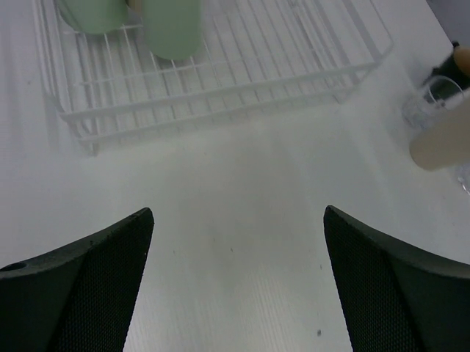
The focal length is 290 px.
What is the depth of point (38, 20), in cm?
42.8
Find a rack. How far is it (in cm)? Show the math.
Position in the image: (272, 51)
Edge pixels: (42, 76), (365, 76)
Apparent span = 365 - 42 = 323 px
True span ≈ 51.8 cm
Depth = focal length · true span / apparent span = 290 · 51.8 / 323 = 46.5 cm
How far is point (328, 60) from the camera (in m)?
0.512
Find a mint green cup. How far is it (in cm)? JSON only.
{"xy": [89, 16], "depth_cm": 36.2}
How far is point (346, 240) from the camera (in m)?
0.115
